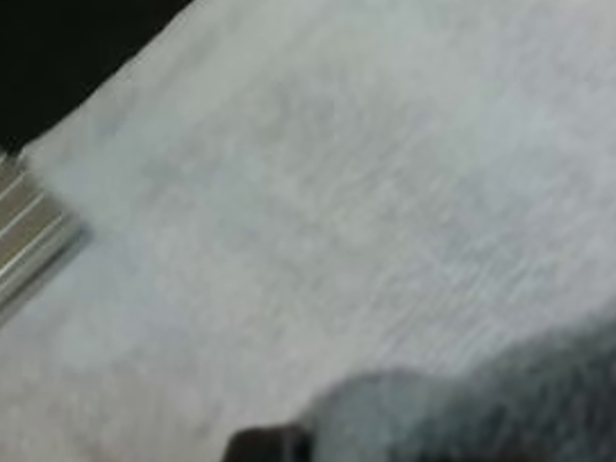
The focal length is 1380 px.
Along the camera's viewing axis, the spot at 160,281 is 23.7 in out.
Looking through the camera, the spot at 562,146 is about 22.4 in away.
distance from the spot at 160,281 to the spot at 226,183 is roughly 2.2 in
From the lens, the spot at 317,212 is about 23.4 in away.
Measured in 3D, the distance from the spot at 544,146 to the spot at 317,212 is 3.9 in.
